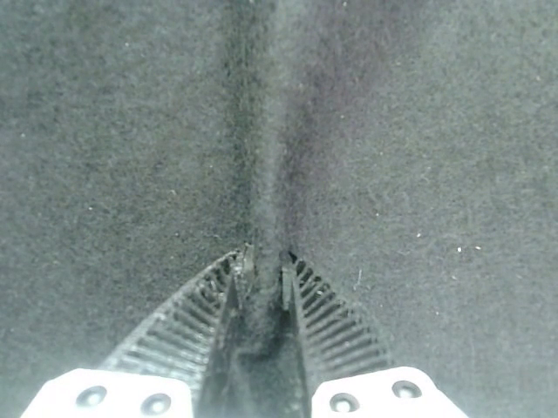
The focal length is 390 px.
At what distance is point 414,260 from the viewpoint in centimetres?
14.9

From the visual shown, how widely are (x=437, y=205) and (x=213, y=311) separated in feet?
0.310

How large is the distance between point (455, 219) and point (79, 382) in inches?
5.20

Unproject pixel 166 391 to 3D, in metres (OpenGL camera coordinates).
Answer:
(-0.020, -0.035, -0.073)

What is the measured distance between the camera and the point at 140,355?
8.8 centimetres

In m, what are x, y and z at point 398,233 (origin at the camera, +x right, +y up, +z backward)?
(0.046, -0.011, -0.148)

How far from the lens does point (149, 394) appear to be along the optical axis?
0.073 m

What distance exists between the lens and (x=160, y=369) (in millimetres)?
87

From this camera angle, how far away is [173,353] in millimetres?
89

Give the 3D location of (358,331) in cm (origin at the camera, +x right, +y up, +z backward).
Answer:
(2.0, -3.1, -9.5)

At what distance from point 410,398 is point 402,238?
8.0 cm

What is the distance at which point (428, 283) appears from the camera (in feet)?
0.492

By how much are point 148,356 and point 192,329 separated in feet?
0.037

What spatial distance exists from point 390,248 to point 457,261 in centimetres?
2.7

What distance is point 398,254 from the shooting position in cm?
14.8

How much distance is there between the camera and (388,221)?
0.147 metres

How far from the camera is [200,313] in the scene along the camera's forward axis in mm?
100
